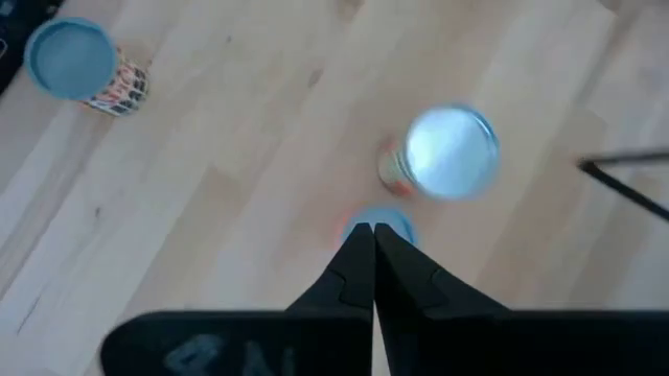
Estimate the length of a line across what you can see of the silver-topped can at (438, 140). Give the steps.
True span ≈ 6.4 cm
Opposite edges: (438, 107), (438, 200)
Span in pixels = 200 − 107 = 93 px
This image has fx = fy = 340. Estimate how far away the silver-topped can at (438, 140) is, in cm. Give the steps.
Distance from the camera = focal length × true span / span in pixels = 340 × 6.4 / 93 = 23.4 cm
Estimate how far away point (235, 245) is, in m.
0.31
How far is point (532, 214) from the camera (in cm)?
34.0
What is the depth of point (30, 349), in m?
0.30
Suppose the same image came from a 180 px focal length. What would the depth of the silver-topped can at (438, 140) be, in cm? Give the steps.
Distance from the camera = focal length × true span / span in pixels = 180 × 6.4 / 93 = 12.4 cm
